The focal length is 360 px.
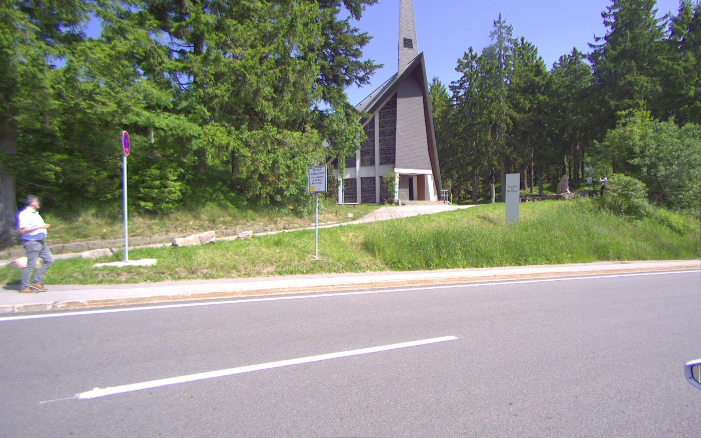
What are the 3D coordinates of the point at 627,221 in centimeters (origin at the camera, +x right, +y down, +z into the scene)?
(1542, -2, 2023)

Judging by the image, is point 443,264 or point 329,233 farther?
point 329,233

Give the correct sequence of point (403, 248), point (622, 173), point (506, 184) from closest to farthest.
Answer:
point (403, 248) → point (506, 184) → point (622, 173)

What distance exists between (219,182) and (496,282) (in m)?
13.9

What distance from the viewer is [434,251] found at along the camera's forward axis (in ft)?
41.7

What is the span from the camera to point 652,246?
58.9 feet

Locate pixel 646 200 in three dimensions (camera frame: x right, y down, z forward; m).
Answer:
(16.89, -1.14, 20.67)

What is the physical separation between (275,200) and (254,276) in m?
9.50

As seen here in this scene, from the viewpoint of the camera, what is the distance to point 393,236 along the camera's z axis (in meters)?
12.8

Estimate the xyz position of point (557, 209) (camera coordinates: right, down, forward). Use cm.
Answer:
(1129, -63, 1982)

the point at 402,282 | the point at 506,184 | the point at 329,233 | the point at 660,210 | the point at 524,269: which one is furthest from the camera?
the point at 660,210

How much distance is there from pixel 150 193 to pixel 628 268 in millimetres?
17899

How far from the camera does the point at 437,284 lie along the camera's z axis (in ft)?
29.4

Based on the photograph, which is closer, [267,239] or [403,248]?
[267,239]

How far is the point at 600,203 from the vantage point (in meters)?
21.0

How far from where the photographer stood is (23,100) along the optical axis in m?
10.2

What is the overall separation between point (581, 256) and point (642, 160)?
11.7 meters

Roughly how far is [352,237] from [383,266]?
2.20m

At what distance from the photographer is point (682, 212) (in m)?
23.5

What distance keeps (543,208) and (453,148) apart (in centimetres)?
3132

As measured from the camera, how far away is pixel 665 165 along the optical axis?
2209 cm

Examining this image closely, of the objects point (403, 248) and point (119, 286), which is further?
point (403, 248)

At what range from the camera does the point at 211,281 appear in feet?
25.8
